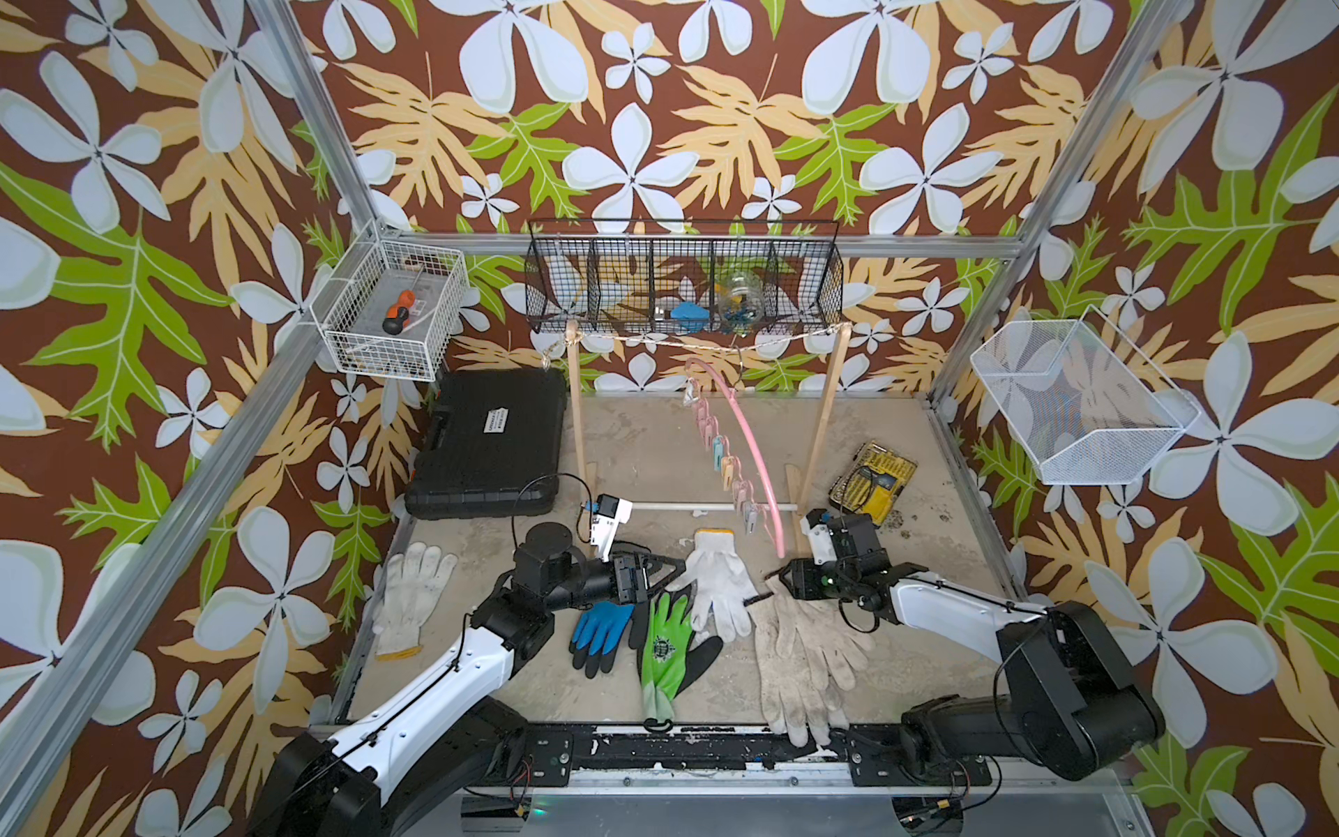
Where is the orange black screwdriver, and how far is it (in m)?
(399, 317), 0.813 m
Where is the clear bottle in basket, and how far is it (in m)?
(745, 288), 0.939 m
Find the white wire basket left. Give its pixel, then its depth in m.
(392, 307), 0.818 m
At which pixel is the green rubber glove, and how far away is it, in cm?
(671, 657), 83.9 cm
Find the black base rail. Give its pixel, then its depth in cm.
(575, 756), 76.0 cm
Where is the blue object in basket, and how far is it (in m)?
(690, 317), 0.960 m
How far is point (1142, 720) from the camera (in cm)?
43.4
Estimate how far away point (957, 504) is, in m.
1.049
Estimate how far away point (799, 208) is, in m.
0.913
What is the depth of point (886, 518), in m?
1.015
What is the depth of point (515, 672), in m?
0.593
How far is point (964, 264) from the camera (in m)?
1.007
